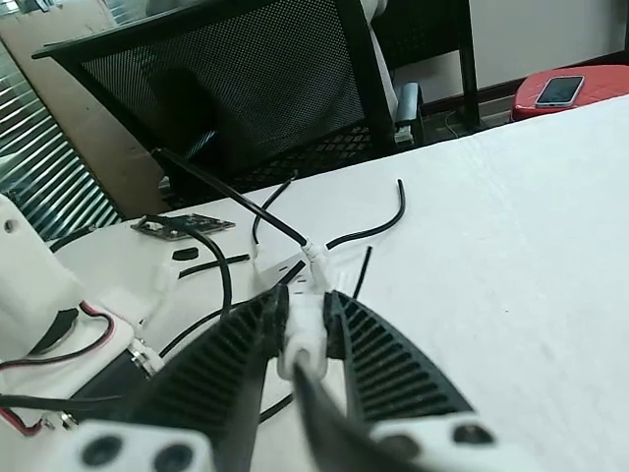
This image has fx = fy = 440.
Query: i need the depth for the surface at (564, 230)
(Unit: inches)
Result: 11.8
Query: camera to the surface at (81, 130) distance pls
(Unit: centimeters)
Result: 92.3
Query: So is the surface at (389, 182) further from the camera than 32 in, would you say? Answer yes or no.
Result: No
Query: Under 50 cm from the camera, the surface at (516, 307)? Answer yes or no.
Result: Yes
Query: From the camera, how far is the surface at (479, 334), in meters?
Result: 0.254
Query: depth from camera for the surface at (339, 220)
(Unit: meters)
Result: 0.384
